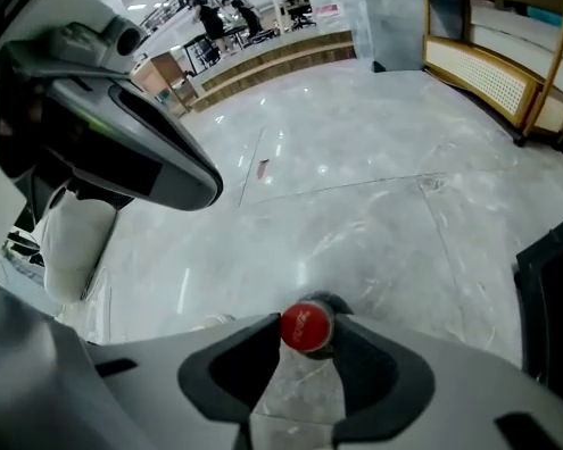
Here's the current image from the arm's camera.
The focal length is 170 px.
1. From this vantage point, how far off is the spot at column 283, row 190 in meters? Leave out the unit.
0.388
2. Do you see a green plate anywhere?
No.
3. Which is nearest the camera out of the red cap and the spot at column 221, row 303? Not visible? Then just say 'missing'.
red cap
